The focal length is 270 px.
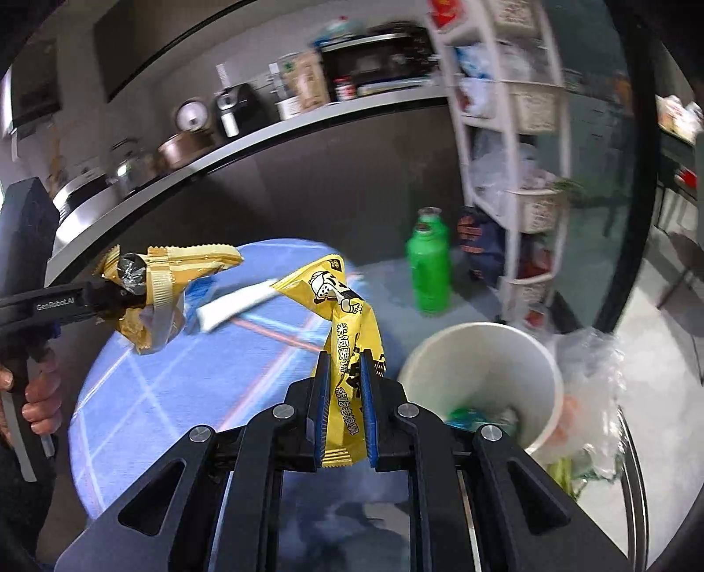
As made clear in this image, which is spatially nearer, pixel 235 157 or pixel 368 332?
pixel 368 332

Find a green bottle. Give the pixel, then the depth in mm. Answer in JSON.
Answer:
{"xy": [429, 264], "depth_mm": 871}

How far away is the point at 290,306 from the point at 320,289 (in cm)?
20.6

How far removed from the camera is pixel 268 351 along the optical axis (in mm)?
277

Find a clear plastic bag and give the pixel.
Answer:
(590,387)

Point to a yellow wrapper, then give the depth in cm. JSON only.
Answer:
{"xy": [348, 335], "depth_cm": 11.8}

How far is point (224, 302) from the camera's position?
13.68 inches

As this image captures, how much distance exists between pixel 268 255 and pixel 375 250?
0.89 m

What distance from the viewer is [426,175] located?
3.408ft

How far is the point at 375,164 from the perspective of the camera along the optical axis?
1.02 m

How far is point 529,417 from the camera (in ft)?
0.96

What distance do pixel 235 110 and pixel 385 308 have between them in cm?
119.0

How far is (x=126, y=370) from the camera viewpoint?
32.9cm

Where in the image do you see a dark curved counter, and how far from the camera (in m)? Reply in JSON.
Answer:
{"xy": [264, 132], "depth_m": 0.939}

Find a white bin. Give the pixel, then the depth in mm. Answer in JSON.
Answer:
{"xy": [480, 365], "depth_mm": 378}

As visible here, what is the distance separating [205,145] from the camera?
112.4 centimetres

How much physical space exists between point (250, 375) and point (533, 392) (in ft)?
1.20

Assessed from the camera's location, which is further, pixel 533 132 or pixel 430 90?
pixel 430 90

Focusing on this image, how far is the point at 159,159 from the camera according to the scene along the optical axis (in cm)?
101.9

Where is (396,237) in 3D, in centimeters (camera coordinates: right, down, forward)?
(24.6, -27.6, 124.0)

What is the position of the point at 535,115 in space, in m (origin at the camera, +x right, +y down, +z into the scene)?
(0.464, -0.439, 0.418)

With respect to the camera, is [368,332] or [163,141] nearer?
[368,332]
